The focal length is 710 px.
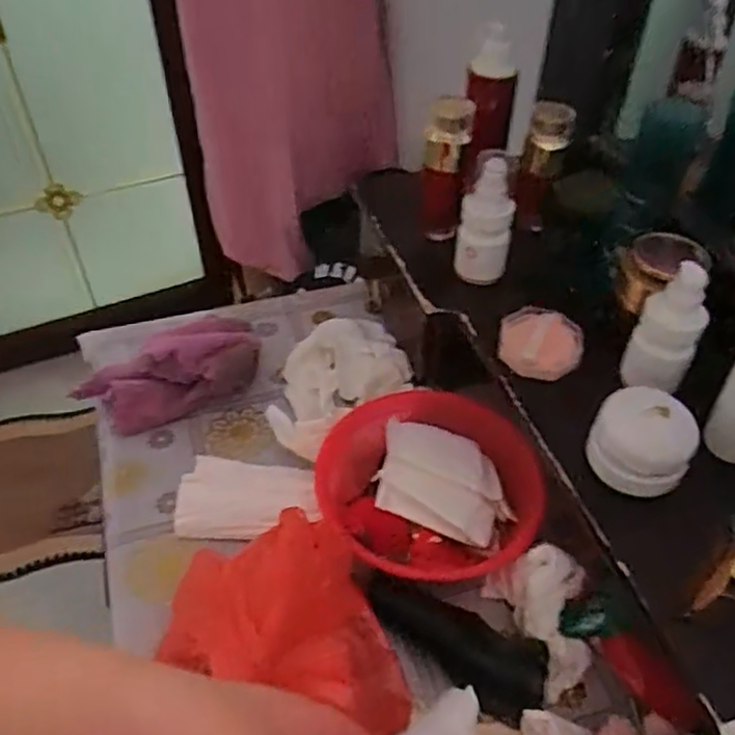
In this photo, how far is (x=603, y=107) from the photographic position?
2.142ft

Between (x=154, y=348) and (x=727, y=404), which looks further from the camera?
(x=154, y=348)

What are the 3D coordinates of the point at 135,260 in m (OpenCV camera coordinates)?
(-0.603, -0.279, 1.847)

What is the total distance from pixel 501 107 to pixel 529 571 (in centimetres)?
38.7

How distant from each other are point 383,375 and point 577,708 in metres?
0.32

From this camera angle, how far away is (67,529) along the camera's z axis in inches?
54.99

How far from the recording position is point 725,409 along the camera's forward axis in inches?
18.16

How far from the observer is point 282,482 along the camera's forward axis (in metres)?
0.59

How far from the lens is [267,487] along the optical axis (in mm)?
593

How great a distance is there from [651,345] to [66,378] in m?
1.37

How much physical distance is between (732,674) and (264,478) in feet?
1.21

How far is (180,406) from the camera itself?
65.7cm

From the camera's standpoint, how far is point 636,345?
1.667 ft

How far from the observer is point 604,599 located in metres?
0.51

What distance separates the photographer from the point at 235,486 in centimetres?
59.8

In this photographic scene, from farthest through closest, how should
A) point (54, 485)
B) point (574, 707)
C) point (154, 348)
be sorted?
1. point (54, 485)
2. point (154, 348)
3. point (574, 707)

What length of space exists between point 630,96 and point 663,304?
264 mm

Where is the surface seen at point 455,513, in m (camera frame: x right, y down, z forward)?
(0.066, 0.110, 0.536)

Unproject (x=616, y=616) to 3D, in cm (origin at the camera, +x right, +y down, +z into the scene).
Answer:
(17.5, 17.5, 50.2)

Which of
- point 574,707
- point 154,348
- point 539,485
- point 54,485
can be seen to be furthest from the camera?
point 54,485

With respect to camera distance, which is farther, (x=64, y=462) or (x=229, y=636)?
(x=64, y=462)

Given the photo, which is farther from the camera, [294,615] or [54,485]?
[54,485]

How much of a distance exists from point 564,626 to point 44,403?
1332mm
